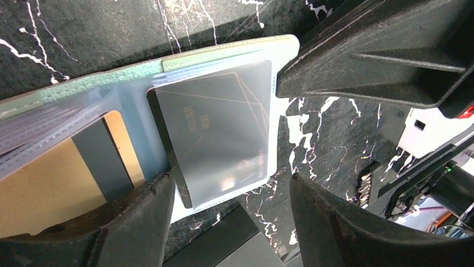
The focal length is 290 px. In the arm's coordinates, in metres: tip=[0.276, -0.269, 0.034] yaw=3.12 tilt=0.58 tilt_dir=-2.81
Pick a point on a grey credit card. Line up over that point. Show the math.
Grey credit card: pixel (215, 135)
Where the gripper would land: (222, 164)
Offset right in the image ~ -0.004 m
Offset up in the image ~ 0.021 m
Image right, in the arm's axes = (cos(yaw), sin(yaw)) = (cos(3.12), sin(3.12)) = (-1.000, 0.022)
Image up, in the arm's axes = (-sin(yaw), cos(yaw)) = (-0.022, -1.000)
Move = offset right * image right + offset up * image up = -0.004 * (-1.000, 0.022) + 0.021 * (-0.022, -1.000) = (0.004, -0.021) m
New position = tip + move = (0.276, -0.269) + (0.004, -0.021) = (0.280, -0.290) m
Distance to move = sqrt(0.004**2 + (-0.021)**2) = 0.021 m
Lined up before the move (within 0.02 m)? 0.021 >= 0.02, so no
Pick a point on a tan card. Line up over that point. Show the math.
Tan card: pixel (27, 194)
Where the gripper would land: (222, 164)
Offset right in the image ~ -0.085 m
Offset up in the image ~ 0.023 m (measured parallel to the ground, though from here the point appears below the landing spot)
Image right, in the arm's axes = (cos(yaw), sin(yaw)) = (cos(3.12), sin(3.12)) = (-1.000, 0.022)
Image up, in the arm's axes = (-sin(yaw), cos(yaw)) = (-0.022, -1.000)
Move = offset right * image right + offset up * image up = -0.085 * (-1.000, 0.022) + 0.023 * (-0.022, -1.000) = (0.084, -0.025) m
New position = tip + move = (0.276, -0.269) + (0.084, -0.025) = (0.360, -0.294) m
Distance to move = sqrt(0.084**2 + (-0.025)**2) = 0.088 m
Lined up before the move (within 0.02 m)? 0.088 >= 0.02, so no
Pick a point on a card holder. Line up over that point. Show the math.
Card holder: pixel (225, 49)
Where the gripper would land: (222, 164)
Offset right in the image ~ 0.002 m
Offset up in the image ~ 0.064 m
Image right, in the arm's axes = (cos(yaw), sin(yaw)) = (cos(3.12), sin(3.12)) = (-1.000, 0.022)
Image up, in the arm's axes = (-sin(yaw), cos(yaw)) = (-0.022, -1.000)
Move = offset right * image right + offset up * image up = 0.002 * (-1.000, 0.022) + 0.064 * (-0.022, -1.000) = (-0.003, -0.064) m
New position = tip + move = (0.276, -0.269) + (-0.003, -0.064) = (0.273, -0.333) m
Distance to move = sqrt((-0.003)**2 + (-0.064)**2) = 0.064 m
Lined up before the move (within 0.02 m)? 0.064 >= 0.02, so no
